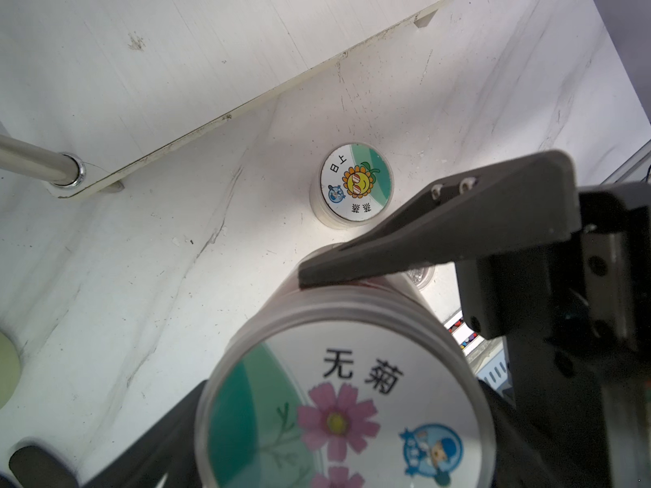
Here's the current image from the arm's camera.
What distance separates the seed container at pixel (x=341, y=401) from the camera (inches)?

About 2.7 inches.

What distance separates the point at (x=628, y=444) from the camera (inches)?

About 2.9 inches.

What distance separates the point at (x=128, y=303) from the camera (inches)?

About 13.0 inches.

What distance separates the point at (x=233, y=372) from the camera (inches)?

About 2.7 inches.

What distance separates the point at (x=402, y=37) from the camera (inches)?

About 15.1 inches.

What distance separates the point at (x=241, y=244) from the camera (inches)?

About 13.8 inches.

